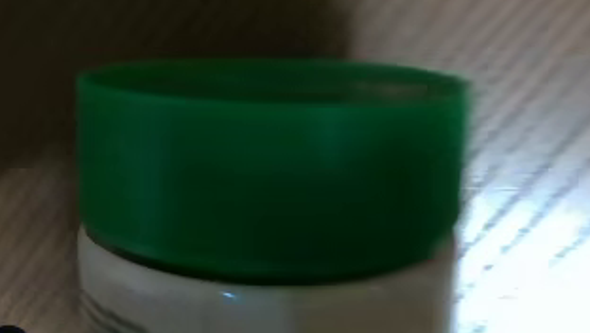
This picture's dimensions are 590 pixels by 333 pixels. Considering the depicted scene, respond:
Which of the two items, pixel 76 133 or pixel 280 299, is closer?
pixel 280 299

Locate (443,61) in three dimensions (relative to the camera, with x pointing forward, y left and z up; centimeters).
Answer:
(14.1, -3.5, 2.4)

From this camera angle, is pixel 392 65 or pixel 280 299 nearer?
pixel 280 299

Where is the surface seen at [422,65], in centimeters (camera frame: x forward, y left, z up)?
(14.1, -3.0, 2.3)

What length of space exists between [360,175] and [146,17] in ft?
0.25

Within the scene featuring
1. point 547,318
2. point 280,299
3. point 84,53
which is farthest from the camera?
point 547,318

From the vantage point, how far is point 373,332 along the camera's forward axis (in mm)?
82

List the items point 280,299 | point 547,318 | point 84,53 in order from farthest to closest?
1. point 547,318
2. point 84,53
3. point 280,299

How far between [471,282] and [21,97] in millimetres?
116

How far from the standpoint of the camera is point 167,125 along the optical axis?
0.08 m

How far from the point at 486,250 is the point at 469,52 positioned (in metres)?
0.05

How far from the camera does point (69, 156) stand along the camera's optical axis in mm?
140

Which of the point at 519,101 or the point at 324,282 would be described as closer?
the point at 324,282

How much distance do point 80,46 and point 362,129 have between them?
0.270 ft

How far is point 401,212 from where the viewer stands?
8.3 centimetres

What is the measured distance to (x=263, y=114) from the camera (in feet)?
0.25

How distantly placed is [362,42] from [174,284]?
0.08 metres

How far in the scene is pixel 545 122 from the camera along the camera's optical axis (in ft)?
0.48

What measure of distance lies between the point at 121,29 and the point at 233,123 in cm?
7.1

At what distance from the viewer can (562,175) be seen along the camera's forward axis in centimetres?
15.1

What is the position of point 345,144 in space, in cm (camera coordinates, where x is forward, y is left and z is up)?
(7.7, -0.6, 0.3)

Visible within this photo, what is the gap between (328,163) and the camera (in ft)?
0.25

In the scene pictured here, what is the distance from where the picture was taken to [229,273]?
0.08m
